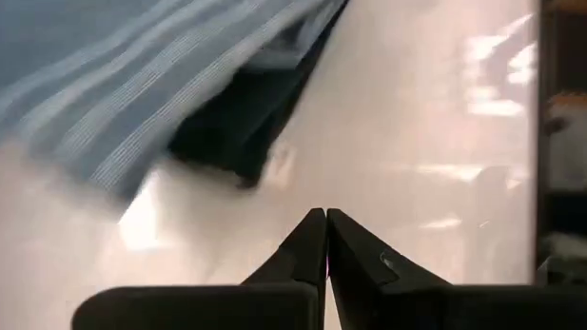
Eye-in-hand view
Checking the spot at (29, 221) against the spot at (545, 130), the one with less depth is the spot at (29, 221).
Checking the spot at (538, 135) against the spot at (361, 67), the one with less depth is the spot at (361, 67).
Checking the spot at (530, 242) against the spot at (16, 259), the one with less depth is the spot at (16, 259).
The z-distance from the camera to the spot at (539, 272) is 299 millimetres.
